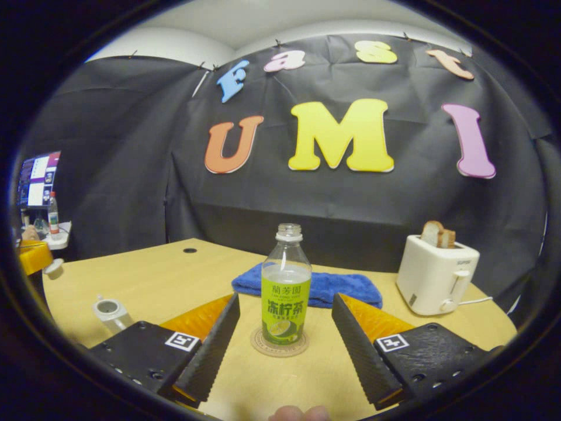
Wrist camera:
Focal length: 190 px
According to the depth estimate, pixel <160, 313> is 25.7cm from the camera.
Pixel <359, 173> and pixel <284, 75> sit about 70.1cm from each other.
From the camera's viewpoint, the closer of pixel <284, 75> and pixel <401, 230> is pixel <401, 230>.
